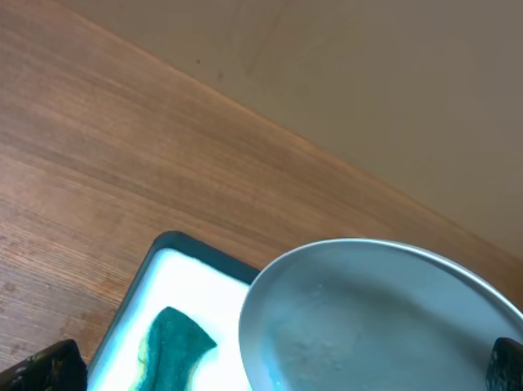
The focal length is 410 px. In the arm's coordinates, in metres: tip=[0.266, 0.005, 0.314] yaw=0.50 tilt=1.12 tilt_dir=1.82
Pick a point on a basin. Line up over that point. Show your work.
Basin: pixel (169, 241)
Spot straight below the gripper: below the picture
Offset right in the picture ≈ 0.019 m
Offset up in the picture ≈ 0.212 m
Picture right, in the arm's axes = (cos(yaw), sin(yaw)) = (cos(0.50), sin(0.50)) = (0.878, 0.479)
Picture up, in the arm's axes = (-sin(yaw), cos(yaw)) = (-0.479, 0.878)
Move = offset right * picture right + offset up * picture up = 0.019 * (0.878, 0.479) + 0.212 * (-0.479, 0.878) = (-0.085, 0.195) m
Target = tip + move = (0.266, 0.005) + (-0.085, 0.195) = (0.181, 0.200) m
Length of the move = sqrt((-0.085)^2 + 0.195^2) = 0.213 m
Lined up before the move (within 0.02 m)? 0.213 >= 0.02, so no
